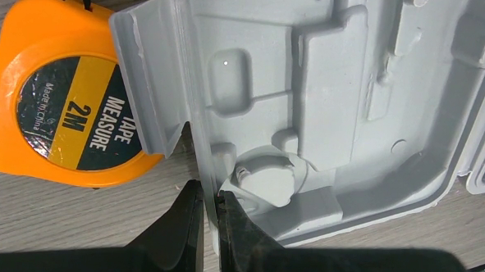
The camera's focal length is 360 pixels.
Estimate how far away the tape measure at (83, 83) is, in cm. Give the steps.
Physical size ≈ 5.9 cm
Endpoints: (51, 180), (109, 10)
Size in pixels = √((109 - 51)² + (180 - 10)²) = 180 px
Depth = focal length × physical size / size in pixels = 360 × 5.9 / 180 = 11.8 cm
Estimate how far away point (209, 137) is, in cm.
13.4
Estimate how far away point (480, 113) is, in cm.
14.8
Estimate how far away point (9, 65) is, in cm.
9.8
